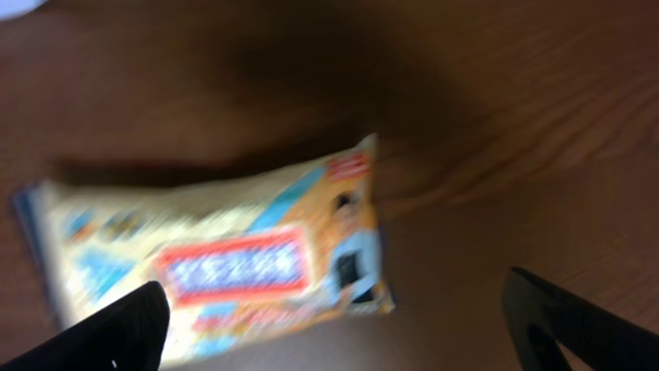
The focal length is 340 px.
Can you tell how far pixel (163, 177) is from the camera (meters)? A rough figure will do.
0.24m
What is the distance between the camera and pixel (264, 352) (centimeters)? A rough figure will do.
25cm
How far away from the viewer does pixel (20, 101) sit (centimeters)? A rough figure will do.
22cm
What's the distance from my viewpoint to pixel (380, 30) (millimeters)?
274mm
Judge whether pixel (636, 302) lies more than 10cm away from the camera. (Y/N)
Y
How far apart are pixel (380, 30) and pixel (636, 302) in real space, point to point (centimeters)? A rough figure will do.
34cm
